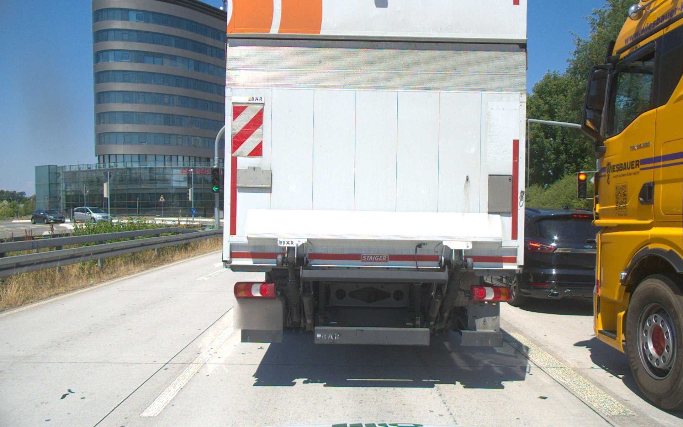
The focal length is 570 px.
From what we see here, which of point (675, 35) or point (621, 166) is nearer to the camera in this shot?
point (675, 35)

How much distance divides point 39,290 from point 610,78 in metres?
9.66

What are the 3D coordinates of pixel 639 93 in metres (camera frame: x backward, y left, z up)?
(-5.58, -2.84, 1.08)

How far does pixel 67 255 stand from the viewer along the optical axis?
37.9 feet

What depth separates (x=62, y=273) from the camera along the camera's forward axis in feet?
38.4

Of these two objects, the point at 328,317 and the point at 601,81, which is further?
the point at 601,81

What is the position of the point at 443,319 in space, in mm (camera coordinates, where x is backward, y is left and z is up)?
(-5210, -870, -940)

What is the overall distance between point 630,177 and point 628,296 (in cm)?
107

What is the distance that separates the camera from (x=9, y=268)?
31.7ft

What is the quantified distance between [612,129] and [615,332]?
1.93m

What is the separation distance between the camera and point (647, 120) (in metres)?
5.17

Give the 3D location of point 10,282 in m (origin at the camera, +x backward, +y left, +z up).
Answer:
(-10.13, 5.94, -1.22)

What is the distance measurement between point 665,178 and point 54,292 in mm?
9913

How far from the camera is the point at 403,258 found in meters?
4.75

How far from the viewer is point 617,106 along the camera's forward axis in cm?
579

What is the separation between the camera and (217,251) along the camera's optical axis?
21285 mm

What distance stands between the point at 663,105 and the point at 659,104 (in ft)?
0.61

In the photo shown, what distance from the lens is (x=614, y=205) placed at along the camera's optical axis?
5671 mm

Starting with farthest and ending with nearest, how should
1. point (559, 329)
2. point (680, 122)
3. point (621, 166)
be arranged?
point (559, 329)
point (621, 166)
point (680, 122)

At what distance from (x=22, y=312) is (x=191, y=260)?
356 inches

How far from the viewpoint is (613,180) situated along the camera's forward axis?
18.7 feet

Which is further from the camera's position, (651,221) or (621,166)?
(621,166)

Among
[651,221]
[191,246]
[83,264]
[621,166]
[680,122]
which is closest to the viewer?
[680,122]
